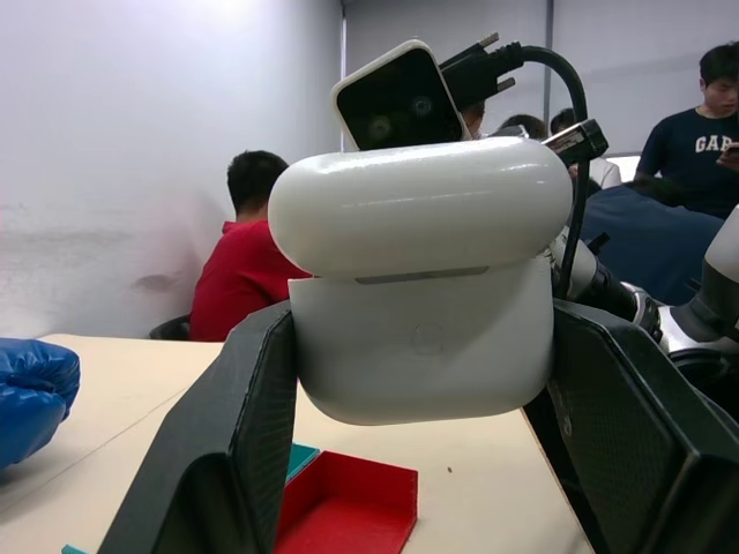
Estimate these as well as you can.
[request] Estimate the true distance between the white case @ x=422, y=293 and the spot at pixel x=38, y=293.
(A) 0.472 meters
(B) 2.193 meters
(C) 1.017 meters
(D) 0.219 meters
[reply] C
[request] Say how far the spot at pixel x=469, y=357 is from the spot at pixel x=380, y=362. In m, please.
[reply] 0.017 meters
[request] how far the spot at pixel x=353, y=159 from the spot at pixel x=386, y=165
In m, please.
[reply] 0.006 meters
[request] Depth of the white case @ x=422, y=293 from the viewer?
(A) 0.167 meters
(B) 0.324 meters
(C) 0.045 meters
(D) 0.086 meters
[reply] D
[request] Is the spot at pixel x=386, y=165 nearer than 0.057 meters to the camera or not?
(A) No
(B) Yes
[reply] A
[request] distance camera the spot at pixel x=433, y=118
(A) 0.112 meters
(B) 0.186 meters
[reply] B
